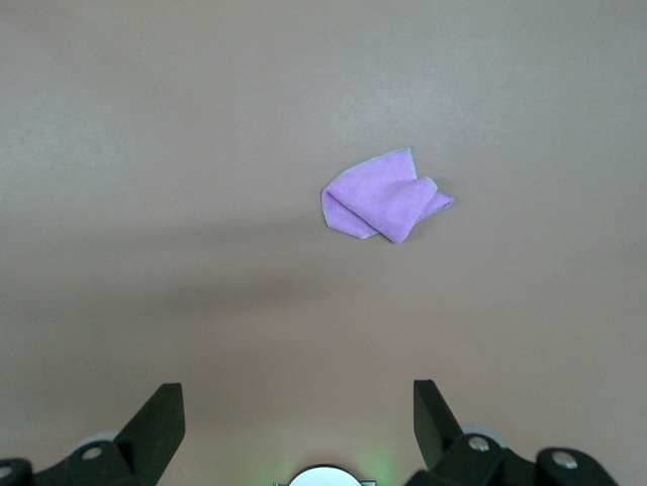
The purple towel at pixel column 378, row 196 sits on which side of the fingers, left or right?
right

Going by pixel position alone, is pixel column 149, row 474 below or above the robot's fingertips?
below

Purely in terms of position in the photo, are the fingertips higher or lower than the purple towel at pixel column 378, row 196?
lower

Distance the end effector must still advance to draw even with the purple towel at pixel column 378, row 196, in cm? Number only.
43.2

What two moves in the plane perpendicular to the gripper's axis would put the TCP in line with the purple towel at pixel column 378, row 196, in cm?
right 9.3 and up 8.1

